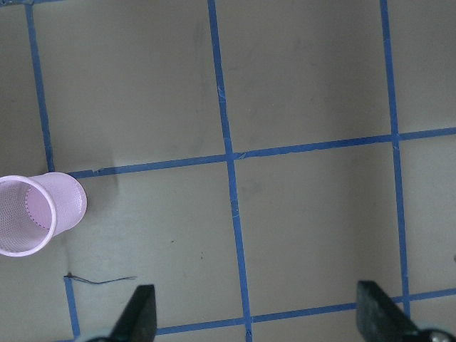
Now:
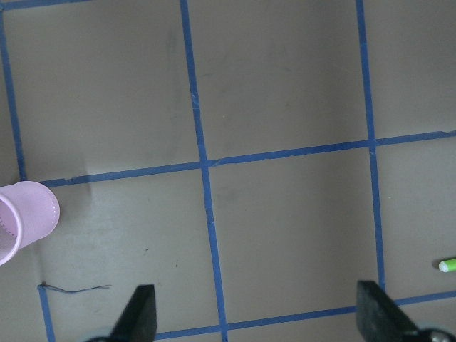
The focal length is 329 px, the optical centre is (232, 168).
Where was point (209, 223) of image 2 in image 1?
[234, 215]
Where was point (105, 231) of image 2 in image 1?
[131, 223]
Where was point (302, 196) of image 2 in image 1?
[326, 189]
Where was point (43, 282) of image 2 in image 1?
[69, 273]
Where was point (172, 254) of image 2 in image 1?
[197, 246]
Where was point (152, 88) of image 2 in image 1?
[180, 82]
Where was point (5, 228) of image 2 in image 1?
[32, 218]
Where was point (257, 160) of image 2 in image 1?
[282, 153]
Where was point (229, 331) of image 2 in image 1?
[252, 324]
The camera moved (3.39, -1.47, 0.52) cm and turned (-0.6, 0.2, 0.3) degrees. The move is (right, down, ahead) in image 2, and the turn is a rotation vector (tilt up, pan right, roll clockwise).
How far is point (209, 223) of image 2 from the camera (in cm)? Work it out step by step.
Match in image 1: (234, 215)
Lens distortion: small
With the camera's turn undone = (234, 215) rotated by (0.6, -0.2, -0.3) degrees = (233, 211)
Parallax in x = 233 - 209 = 24 px
Pixels from centre = 233 - 232 = 1 px
Depth = (focal length * move right - pixels from centre * move ahead) / parallax = (329 * 3.39 - 1 * 0.52) / 24 = (1115.31 - 0.52) / 24 = 1114.79 / 24 = 46.4 cm
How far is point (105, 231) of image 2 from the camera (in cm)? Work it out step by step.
Match in image 1: (131, 223)
Lens distortion: small
With the camera's turn undone = (131, 223) rotated by (0.6, -0.2, -0.3) degrees = (130, 220)
Parallax in x = 130 - 105 = 25 px
Pixels from centre = 130 - 232 = -102 px
Depth = (focal length * move right - pixels from centre * move ahead) / parallax = (329 * 3.39 - (-102) * 0.52) / 25 = (1115.31 - (-53.04)) / 25 = 1168.35 / 25 = 46.7 cm
